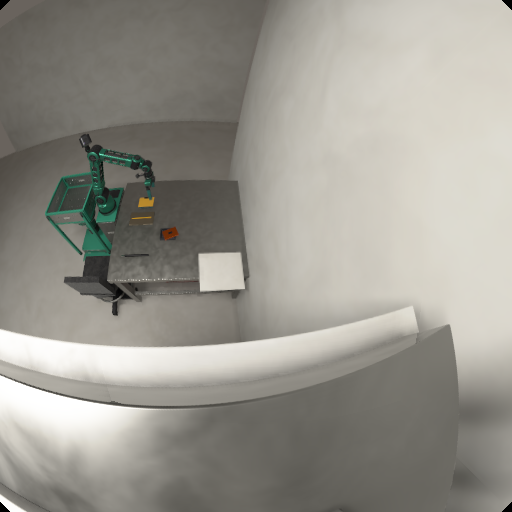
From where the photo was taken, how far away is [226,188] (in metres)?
1.954

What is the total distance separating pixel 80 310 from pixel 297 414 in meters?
2.711

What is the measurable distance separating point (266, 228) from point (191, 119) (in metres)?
3.798

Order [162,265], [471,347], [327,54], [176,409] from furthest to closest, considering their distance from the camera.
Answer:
1. [162,265]
2. [327,54]
3. [471,347]
4. [176,409]

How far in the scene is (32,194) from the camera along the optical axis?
7.091 ft

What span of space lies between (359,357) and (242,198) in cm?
178.6

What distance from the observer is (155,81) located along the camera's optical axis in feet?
8.596

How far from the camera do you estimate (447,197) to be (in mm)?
235

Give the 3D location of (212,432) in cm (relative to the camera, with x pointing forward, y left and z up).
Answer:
(7.1, 1.9, -7.9)

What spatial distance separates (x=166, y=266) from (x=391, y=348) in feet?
5.178

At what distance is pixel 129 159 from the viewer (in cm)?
115.3

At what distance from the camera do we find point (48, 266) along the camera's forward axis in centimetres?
186.3

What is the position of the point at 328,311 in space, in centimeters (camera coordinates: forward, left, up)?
(60.4, -21.8, -16.7)

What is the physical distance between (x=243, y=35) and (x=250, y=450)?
4214 mm

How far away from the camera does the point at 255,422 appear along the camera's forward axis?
0.077 metres

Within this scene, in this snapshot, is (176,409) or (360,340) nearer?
(176,409)

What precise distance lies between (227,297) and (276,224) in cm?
147.1

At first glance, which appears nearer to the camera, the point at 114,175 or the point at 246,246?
the point at 246,246

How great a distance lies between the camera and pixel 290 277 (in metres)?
0.881

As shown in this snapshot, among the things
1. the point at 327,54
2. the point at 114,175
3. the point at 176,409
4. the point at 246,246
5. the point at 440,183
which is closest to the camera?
the point at 176,409

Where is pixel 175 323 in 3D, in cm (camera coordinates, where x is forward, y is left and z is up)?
(204.9, 84.0, -70.5)

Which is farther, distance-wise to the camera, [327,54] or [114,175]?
[114,175]

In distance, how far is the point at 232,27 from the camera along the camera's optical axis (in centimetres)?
197.3
